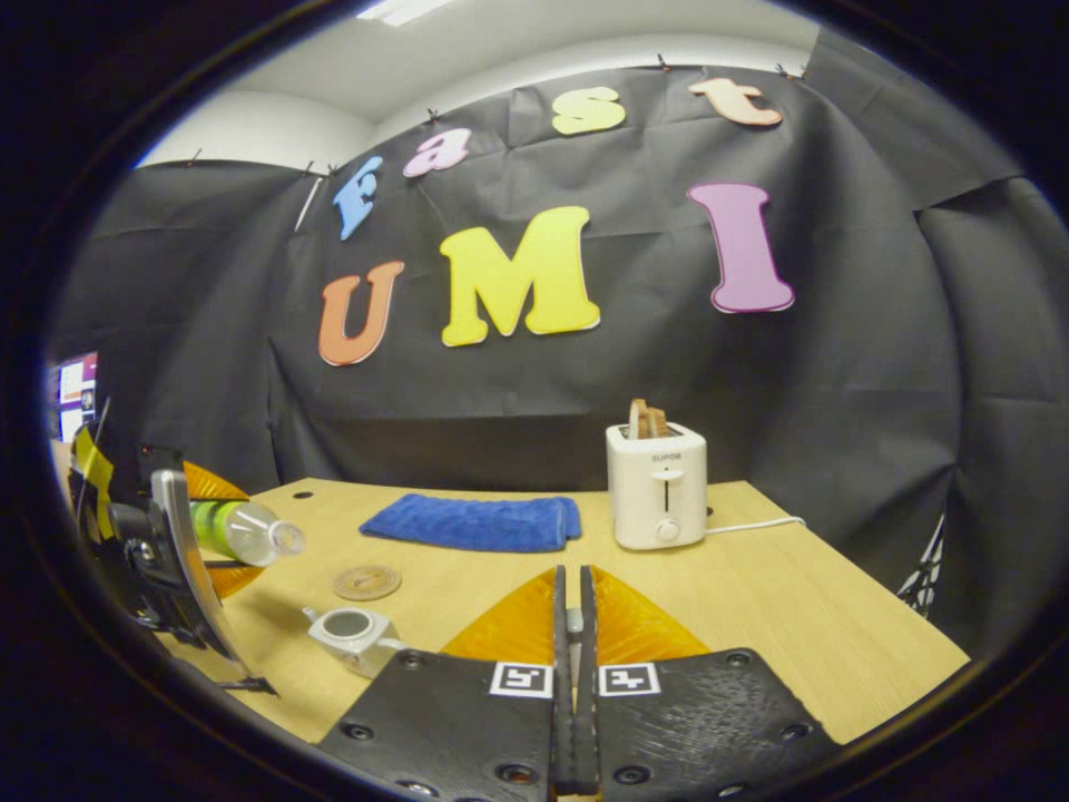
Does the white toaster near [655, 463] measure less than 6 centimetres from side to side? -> no
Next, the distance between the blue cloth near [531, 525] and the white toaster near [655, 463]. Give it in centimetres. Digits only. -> 22.8
